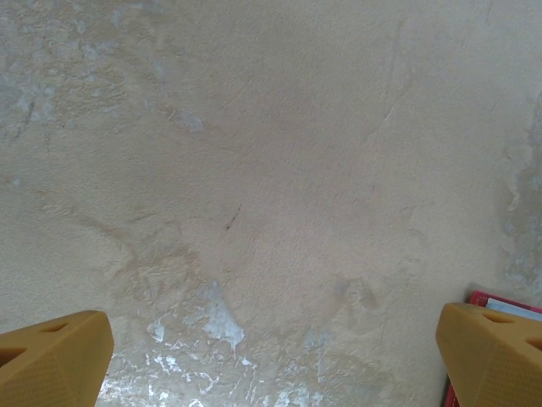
How far is pixel <521, 223> from where the picture was taken? Roughly is fine. 9 inches.
Depth to the card holder at <484, 298>, please. Roughly is fine. 8 inches.
Which object, pixel <107, 196> or pixel <395, 156>, has more distance to the camera? Pixel <395, 156>.
Guess how far pixel <305, 63> is from the lens. Roughly is fine. 7 inches.
